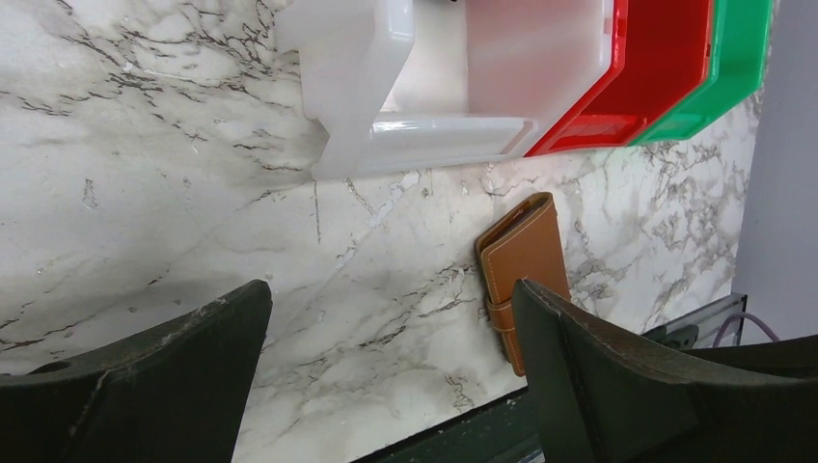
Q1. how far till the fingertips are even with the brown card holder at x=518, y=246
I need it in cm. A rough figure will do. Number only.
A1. 8

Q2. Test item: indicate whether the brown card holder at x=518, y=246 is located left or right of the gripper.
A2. right

